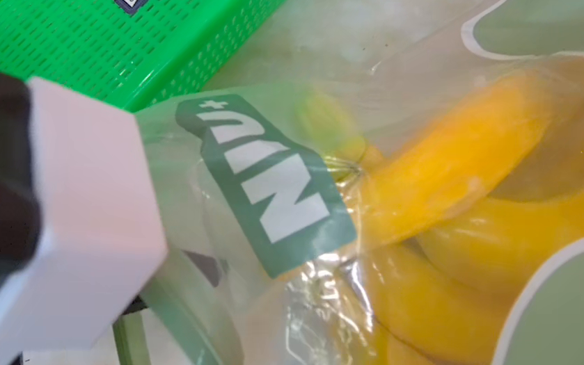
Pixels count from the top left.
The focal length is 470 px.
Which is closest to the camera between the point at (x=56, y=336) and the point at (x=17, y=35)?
I'd say the point at (x=56, y=336).
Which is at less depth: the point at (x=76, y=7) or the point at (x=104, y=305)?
Pretty sure it's the point at (x=104, y=305).
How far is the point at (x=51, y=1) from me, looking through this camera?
It's about 0.347 m away.
